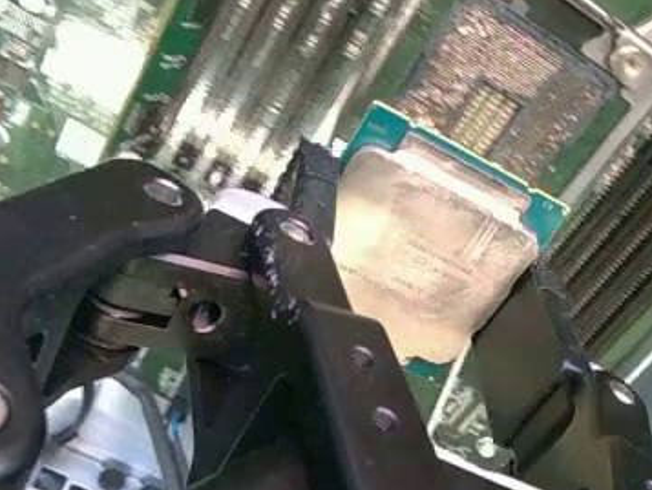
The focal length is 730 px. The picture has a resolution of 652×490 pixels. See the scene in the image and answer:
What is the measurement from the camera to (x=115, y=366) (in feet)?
0.33

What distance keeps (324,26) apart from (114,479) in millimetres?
202

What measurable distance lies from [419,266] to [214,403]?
5.6cm

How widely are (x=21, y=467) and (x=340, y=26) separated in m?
0.16

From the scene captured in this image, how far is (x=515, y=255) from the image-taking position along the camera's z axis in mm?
142

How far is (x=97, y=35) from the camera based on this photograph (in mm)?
204

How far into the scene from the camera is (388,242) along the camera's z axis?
0.466ft

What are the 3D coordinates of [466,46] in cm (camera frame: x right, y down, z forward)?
(3.8, -5.3, 19.5)

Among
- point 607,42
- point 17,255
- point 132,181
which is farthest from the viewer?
point 607,42

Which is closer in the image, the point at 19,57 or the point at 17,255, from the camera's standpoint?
the point at 17,255

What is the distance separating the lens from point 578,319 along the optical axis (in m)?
0.23

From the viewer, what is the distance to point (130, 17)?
20.2cm

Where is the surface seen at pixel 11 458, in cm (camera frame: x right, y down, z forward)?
(-2.6, 1.7, 6.0)

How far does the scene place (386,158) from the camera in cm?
13.4

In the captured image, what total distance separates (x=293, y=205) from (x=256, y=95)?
0.09 m

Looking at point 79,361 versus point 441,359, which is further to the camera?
point 441,359

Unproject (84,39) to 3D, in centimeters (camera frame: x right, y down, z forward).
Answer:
(-6.5, -5.6, 20.5)

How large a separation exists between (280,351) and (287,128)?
0.422 feet

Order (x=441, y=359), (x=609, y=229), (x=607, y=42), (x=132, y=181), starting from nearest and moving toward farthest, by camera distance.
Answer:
(x=132, y=181) → (x=441, y=359) → (x=607, y=42) → (x=609, y=229)

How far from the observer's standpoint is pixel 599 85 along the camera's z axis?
0.20m

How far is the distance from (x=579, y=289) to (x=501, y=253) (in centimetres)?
9.8

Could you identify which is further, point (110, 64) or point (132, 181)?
point (110, 64)

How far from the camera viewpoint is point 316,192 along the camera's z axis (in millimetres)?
128
